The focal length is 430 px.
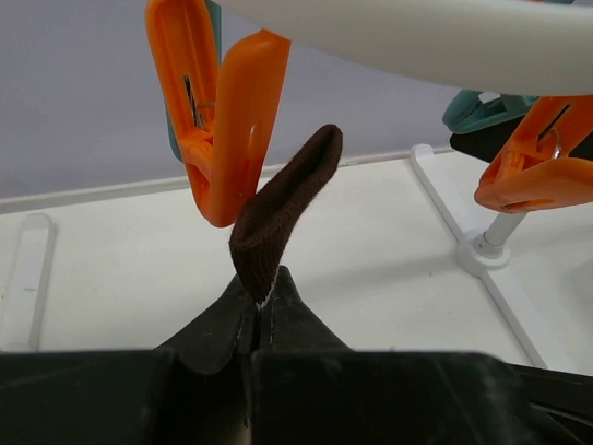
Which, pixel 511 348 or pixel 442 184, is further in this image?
pixel 442 184

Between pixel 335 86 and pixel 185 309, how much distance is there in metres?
0.32

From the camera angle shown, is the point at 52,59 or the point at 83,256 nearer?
the point at 52,59

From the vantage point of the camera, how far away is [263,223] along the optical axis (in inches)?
4.03

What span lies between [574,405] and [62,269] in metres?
0.50

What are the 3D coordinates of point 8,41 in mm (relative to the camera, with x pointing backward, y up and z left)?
(-386, 169, 269)

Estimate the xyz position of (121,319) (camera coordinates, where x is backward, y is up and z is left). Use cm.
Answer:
(-44.3, -10.3, 18.5)

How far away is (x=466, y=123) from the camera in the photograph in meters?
0.16

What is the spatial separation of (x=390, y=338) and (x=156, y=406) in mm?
459

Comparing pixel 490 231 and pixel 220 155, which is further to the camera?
pixel 490 231

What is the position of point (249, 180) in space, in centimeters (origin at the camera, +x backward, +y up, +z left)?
(-10.2, 1.0, 1.1)

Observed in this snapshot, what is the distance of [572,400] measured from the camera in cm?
9.2

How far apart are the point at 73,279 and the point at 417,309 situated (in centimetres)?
38.8

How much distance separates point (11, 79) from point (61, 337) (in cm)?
26.4

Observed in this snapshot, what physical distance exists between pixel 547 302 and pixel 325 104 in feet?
1.19

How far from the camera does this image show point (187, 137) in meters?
0.11

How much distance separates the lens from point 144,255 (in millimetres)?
494

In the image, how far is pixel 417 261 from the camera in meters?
0.53

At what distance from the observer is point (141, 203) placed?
1.765 ft

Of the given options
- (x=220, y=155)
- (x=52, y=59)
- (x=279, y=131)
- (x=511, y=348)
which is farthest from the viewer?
(x=279, y=131)

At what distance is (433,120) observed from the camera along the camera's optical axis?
627 mm

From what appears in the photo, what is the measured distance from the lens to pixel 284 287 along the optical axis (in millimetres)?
117

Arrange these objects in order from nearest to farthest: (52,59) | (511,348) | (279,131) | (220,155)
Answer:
1. (220,155)
2. (52,59)
3. (511,348)
4. (279,131)
